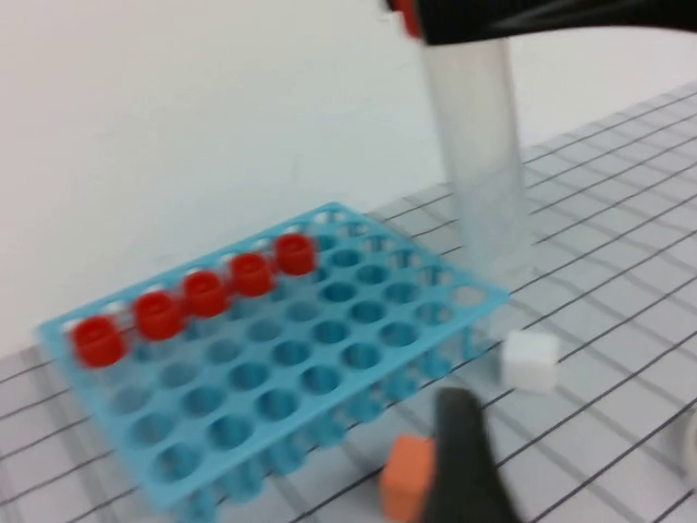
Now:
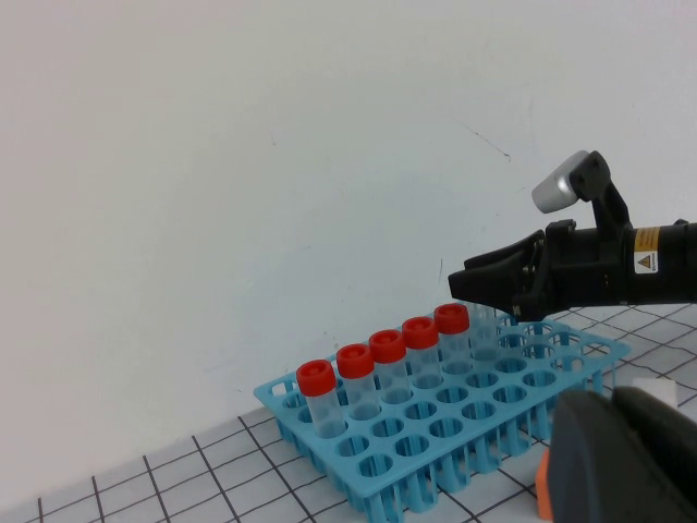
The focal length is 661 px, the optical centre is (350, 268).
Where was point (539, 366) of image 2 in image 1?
[401, 315]
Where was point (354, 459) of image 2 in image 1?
[151, 451]
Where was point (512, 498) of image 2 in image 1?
[353, 488]
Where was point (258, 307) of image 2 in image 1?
[48, 214]
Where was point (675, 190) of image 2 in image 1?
[579, 77]
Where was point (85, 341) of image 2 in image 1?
out of view
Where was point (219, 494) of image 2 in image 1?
out of view
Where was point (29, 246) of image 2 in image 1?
out of view
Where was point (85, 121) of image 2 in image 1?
out of view
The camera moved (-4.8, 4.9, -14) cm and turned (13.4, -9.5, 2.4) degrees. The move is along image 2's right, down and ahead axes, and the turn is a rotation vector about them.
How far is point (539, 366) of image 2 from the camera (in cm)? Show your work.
In image 1: (401, 315)
Lens distortion: small
Corrected for the turn = (401, 315) rotated by (-13.4, 9.5, -2.4) degrees = (525, 475)
Shift in y = 475 - 366 = 109 px
Pixels from centre = 475 - 268 = 207 px
Depth = (focal length · move down - pixels from centre · move ahead) / shift = (661 · 4.9 - 207 · (-14)) / 109 = (3238.9 - (-2898)) / 109 = 6136.9 / 109 = 56.3 cm
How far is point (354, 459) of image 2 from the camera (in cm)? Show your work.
In image 1: (151, 451)
Lens distortion: small
Corrected for the turn = (151, 451) rotated by (-13.4, 9.5, -2.4) degrees = (264, 629)
Shift in y = 629 - 459 = 170 px
Pixels from centre = 629 - 268 = 361 px
Depth = (focal length · move down - pixels from centre · move ahead) / shift = (661 · 4.9 - 361 · (-14)) / 170 = (3238.9 - (-5054)) / 170 = 8292.9 / 170 = 48.8 cm
